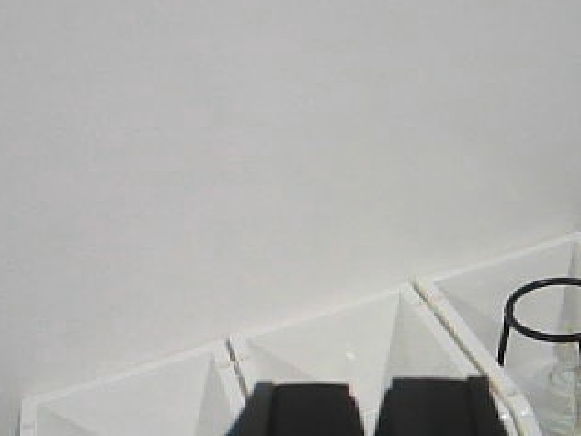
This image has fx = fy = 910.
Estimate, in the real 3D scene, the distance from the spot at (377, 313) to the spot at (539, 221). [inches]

6.4 in

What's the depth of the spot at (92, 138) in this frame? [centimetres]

63.9 cm

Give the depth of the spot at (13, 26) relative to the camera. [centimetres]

59.8 cm

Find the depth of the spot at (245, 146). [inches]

26.3 in

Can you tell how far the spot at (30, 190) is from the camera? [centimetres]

64.2 cm

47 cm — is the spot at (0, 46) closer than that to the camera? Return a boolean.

false

